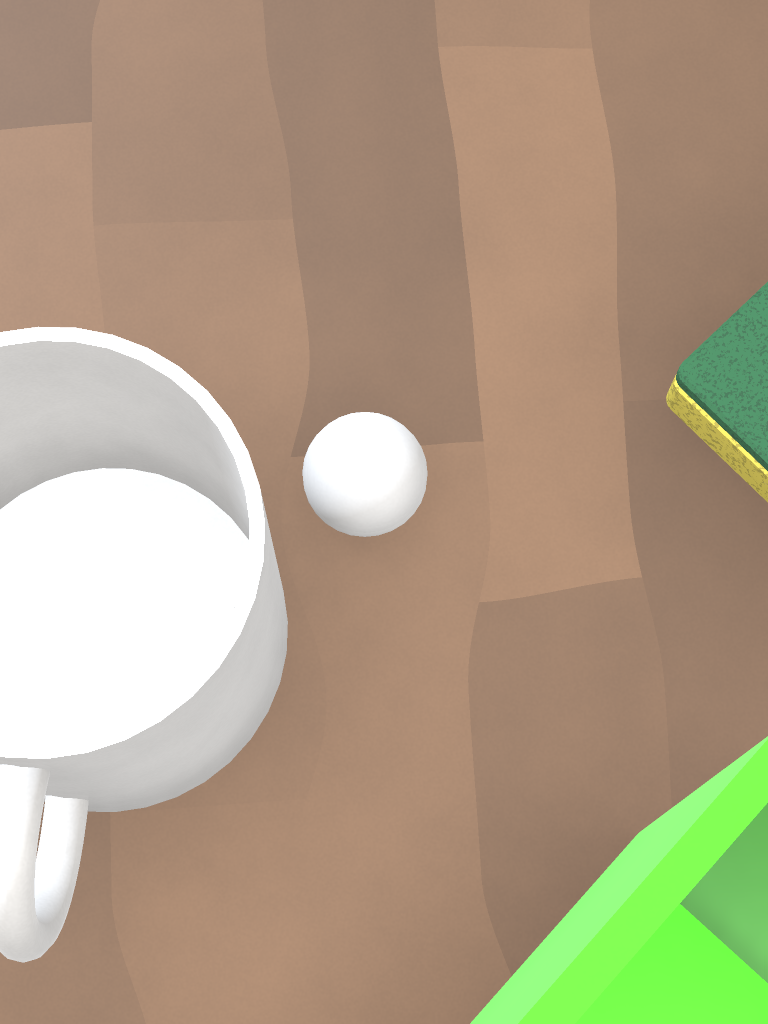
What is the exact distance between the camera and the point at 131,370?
0.410 m

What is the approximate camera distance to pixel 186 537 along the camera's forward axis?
0.489 m

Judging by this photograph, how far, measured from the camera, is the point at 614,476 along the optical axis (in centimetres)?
49.7

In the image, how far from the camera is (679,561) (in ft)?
1.612

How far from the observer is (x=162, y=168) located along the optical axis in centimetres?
51.7

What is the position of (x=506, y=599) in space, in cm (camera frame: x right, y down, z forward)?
(3.0, 2.1, 48.9)

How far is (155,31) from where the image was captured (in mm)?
526

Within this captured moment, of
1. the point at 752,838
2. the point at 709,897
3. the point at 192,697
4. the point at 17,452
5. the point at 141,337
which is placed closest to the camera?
the point at 752,838

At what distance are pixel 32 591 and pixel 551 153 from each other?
17.3 centimetres

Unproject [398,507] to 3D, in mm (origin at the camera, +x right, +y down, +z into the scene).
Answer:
(3, -1, 471)

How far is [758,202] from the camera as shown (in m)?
0.515

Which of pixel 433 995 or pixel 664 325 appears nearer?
pixel 433 995

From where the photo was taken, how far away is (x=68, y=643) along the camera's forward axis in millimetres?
482

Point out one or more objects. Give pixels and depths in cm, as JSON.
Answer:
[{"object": "mug", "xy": [118, 603], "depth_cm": 48.4}]

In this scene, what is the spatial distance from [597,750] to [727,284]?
0.124 m

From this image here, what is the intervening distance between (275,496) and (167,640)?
4.5 centimetres

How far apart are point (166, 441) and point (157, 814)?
9.0cm

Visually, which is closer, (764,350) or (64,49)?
(764,350)
